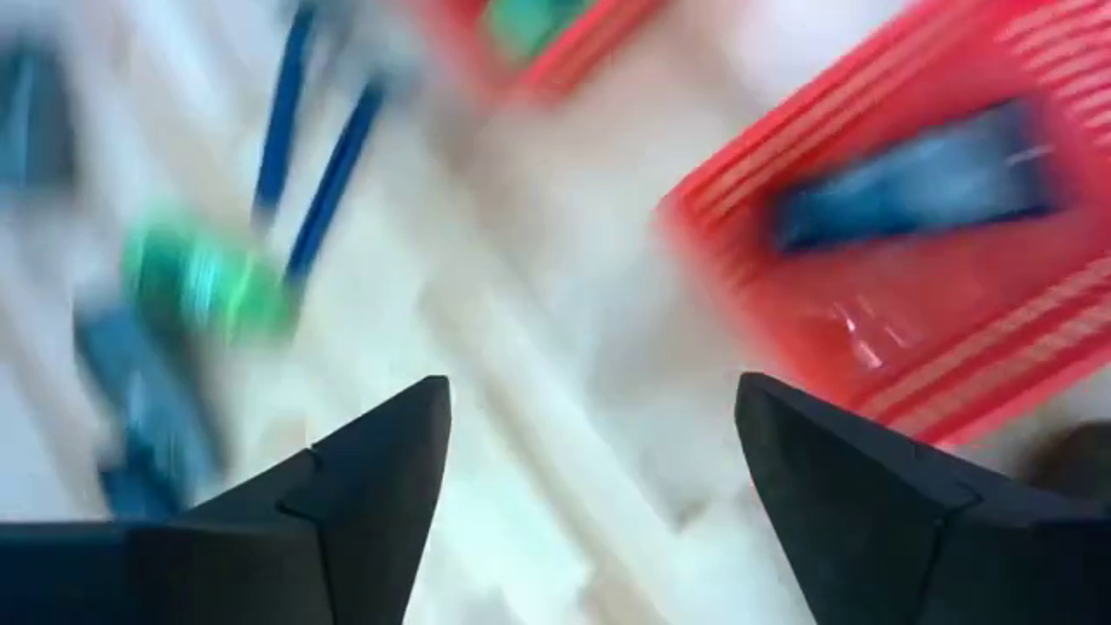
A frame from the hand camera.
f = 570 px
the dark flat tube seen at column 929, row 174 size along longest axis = 9.5 cm.
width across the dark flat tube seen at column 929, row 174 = 3.4 cm.
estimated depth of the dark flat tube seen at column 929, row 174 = 19.9 cm.
